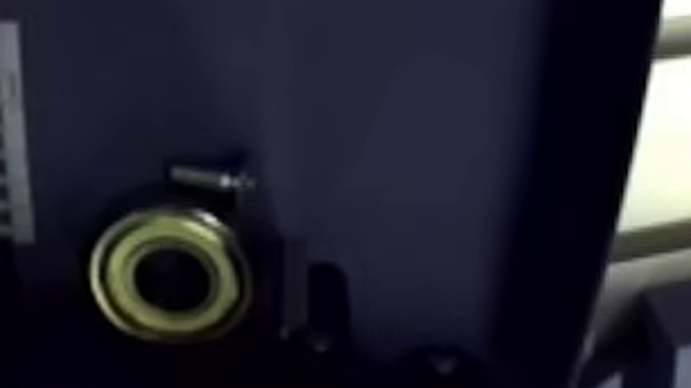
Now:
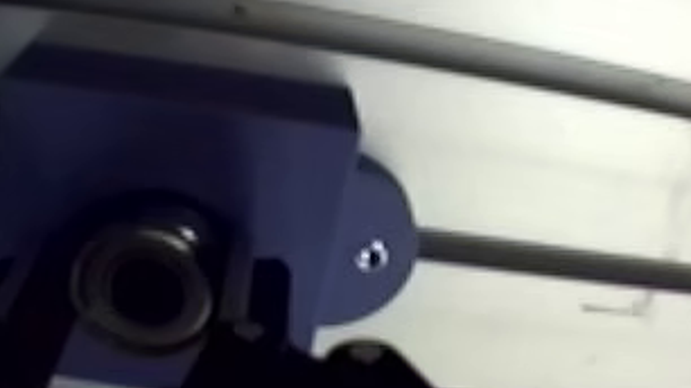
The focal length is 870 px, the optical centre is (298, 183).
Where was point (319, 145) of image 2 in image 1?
out of view
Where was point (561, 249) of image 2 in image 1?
out of view
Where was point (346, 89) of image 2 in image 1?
out of view
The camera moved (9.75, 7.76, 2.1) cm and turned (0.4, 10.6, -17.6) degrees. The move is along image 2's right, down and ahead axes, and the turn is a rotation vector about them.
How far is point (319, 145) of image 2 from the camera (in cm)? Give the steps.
Same point in image 1: out of view, so can't triangulate
Estimated depth ≈ 17.6 cm
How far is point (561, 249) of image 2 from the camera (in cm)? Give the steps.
Same point in image 1: out of view, so can't triangulate
Estimated depth ≈ 22.2 cm
